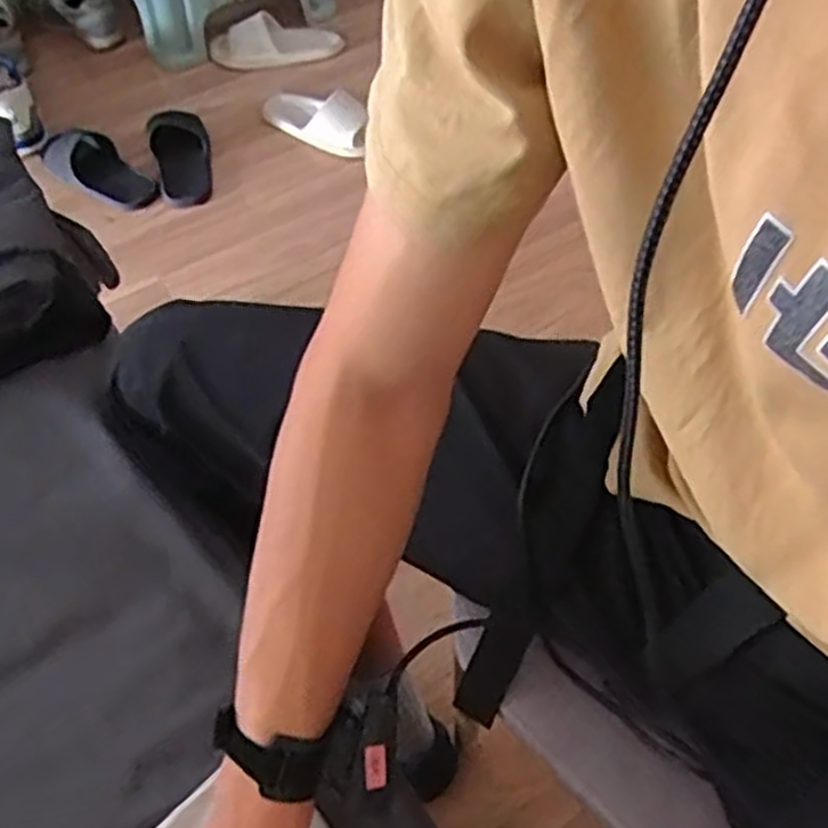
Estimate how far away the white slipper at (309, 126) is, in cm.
158.2
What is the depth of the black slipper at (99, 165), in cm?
150.2
